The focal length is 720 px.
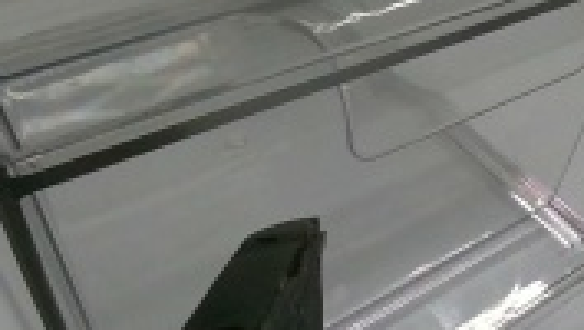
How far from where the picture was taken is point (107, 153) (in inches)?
3.15

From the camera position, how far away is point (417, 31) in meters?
0.097

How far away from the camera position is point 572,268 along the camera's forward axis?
21.0 centimetres

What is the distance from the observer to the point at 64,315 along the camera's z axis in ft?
0.303

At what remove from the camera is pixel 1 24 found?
29.9cm

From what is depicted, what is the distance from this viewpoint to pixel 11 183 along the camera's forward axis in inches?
3.01

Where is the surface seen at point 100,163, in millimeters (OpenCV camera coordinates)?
(-20, 0, 80)

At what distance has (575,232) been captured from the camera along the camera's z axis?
0.217 meters

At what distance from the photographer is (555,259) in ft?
0.696

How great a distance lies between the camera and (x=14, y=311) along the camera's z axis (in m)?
0.201

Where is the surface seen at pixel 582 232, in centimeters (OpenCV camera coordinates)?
(9.2, 2.1, 21.5)

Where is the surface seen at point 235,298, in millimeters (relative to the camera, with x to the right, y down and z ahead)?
(-6, 15, 81)
